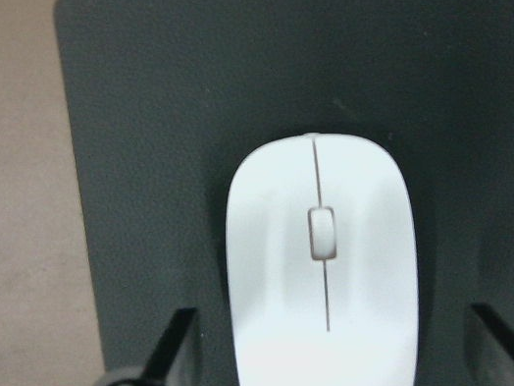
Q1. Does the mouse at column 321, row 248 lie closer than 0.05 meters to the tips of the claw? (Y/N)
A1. Y

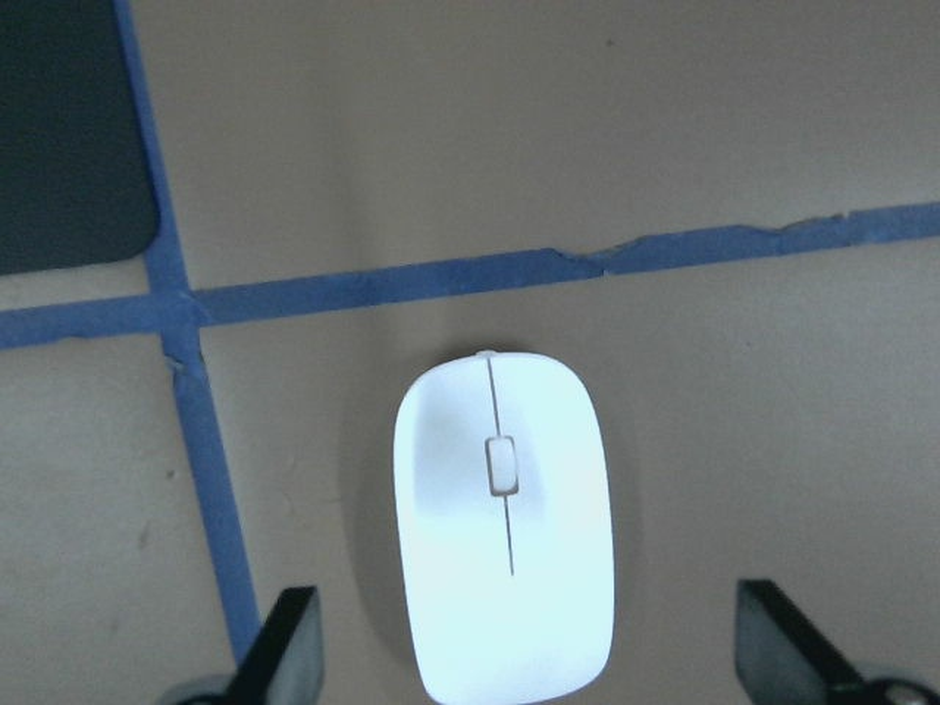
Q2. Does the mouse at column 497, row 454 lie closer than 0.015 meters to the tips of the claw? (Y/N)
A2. N

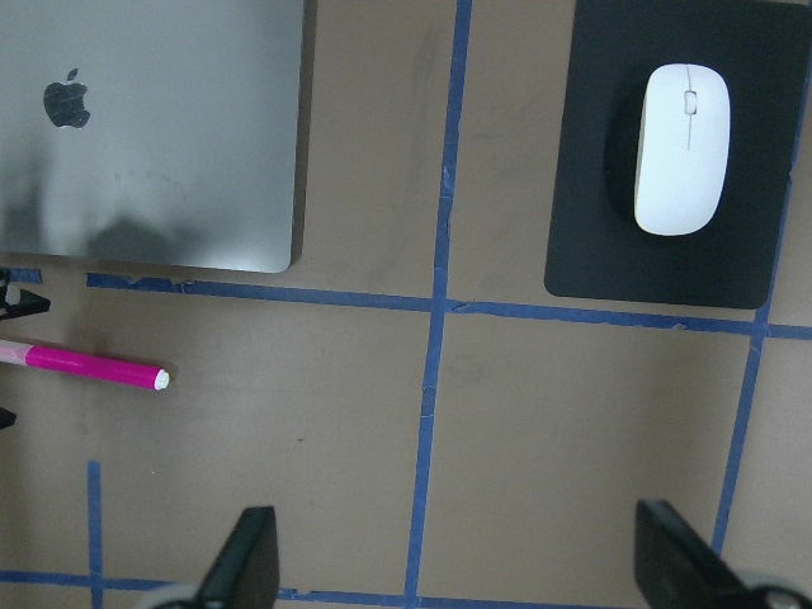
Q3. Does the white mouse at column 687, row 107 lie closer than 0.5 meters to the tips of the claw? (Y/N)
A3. Y

